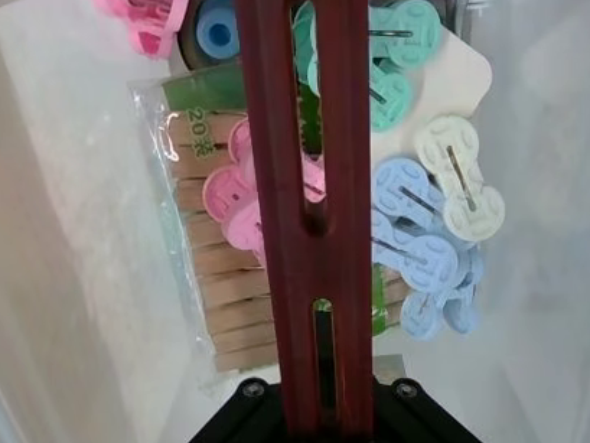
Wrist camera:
pixel column 215, row 155 camera distance: 24.3 centimetres.
pixel column 209, row 64 camera distance: 23.5 centimetres.
pixel column 439, row 225 camera distance: 24.5 centimetres.
pixel column 546, row 111 camera distance: 24.4 centimetres.
pixel column 388, row 287 camera distance: 28.1 centimetres.
pixel column 228, row 284 camera distance: 26.2 centimetres.
